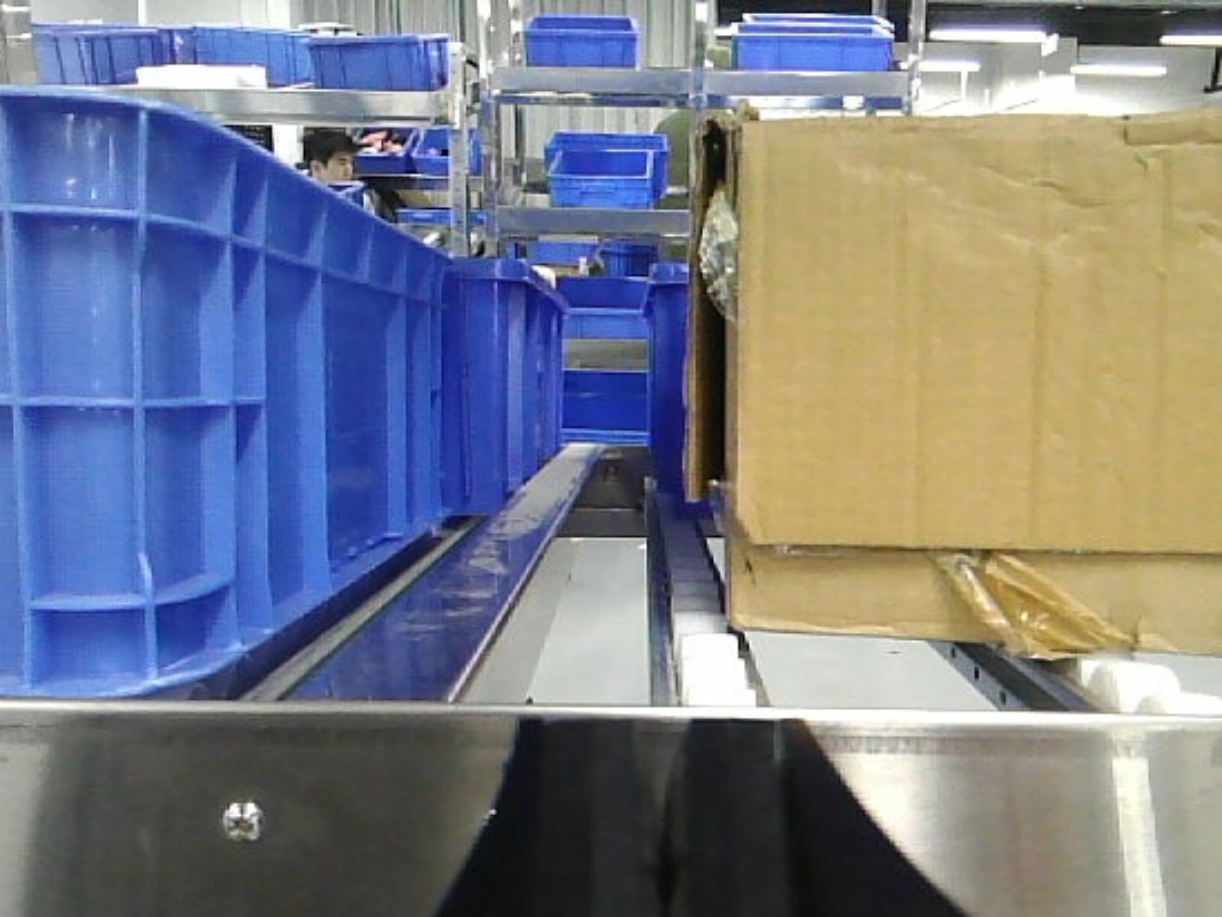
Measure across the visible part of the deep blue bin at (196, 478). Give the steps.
Real span ≈ 15.7 cm
Opposite edges: (196, 117), (196, 679)
Span in the image = 679 − 117 = 562 px
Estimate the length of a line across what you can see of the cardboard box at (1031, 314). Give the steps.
Real span ≈ 15.8 cm
Opposite edges: (1031, 117), (1031, 570)
Span in the image = 570 − 117 = 453 px
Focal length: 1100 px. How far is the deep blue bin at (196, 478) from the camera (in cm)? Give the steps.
Distance from the camera = focal length × real span / span in the image = 1100 × 15.7 / 562 = 30.7 cm
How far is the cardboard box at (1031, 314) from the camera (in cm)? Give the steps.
Distance from the camera = focal length × real span / span in the image = 1100 × 15.8 / 453 = 38.4 cm
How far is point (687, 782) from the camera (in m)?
0.10
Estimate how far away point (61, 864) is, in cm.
24.1
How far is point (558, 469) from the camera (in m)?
0.90
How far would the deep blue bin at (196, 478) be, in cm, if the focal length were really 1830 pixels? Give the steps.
Distance from the camera = focal length × real span / span in the image = 1830 × 15.7 / 562 = 51.1 cm
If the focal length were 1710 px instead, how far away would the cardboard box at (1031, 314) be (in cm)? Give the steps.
Distance from the camera = focal length × real span / span in the image = 1710 × 15.8 / 453 = 59.6 cm
